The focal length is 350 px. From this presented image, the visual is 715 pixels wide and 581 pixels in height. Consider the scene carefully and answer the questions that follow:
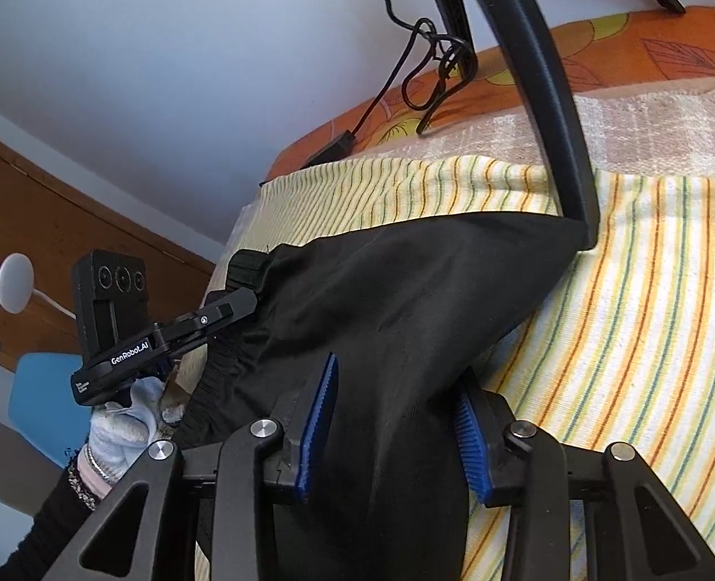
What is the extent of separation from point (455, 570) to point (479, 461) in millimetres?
54

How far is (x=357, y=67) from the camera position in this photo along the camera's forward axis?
275mm

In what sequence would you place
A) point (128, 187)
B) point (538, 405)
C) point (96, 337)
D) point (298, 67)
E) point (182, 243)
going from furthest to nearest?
point (182, 243) > point (128, 187) > point (298, 67) > point (96, 337) > point (538, 405)

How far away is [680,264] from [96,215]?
1.751 metres

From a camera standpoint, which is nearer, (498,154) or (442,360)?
(442,360)

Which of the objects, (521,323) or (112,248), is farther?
(112,248)

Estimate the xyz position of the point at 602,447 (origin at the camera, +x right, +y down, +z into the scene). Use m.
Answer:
(0.069, 0.047, 0.073)

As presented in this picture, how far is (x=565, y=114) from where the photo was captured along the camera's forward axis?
0.089 m

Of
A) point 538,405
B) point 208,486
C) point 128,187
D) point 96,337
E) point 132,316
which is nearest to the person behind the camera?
point 208,486

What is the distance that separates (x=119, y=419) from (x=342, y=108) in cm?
37.2

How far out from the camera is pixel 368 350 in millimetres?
144

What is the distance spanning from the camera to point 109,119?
21.46 inches

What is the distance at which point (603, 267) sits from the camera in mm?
93

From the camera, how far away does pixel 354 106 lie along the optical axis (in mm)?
333

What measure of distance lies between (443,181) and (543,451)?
13.8cm

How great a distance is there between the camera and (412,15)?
0.641 ft

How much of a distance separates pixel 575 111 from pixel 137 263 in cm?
33.3

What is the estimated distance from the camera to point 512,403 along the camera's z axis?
10.2cm

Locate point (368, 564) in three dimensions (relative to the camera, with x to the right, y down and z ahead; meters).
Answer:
(0.002, 0.098, 0.095)

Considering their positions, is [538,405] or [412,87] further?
[412,87]

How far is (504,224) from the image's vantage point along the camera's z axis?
112mm

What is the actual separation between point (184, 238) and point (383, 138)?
1550mm

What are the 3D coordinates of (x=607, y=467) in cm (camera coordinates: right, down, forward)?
(5.8, 4.3, 5.8)
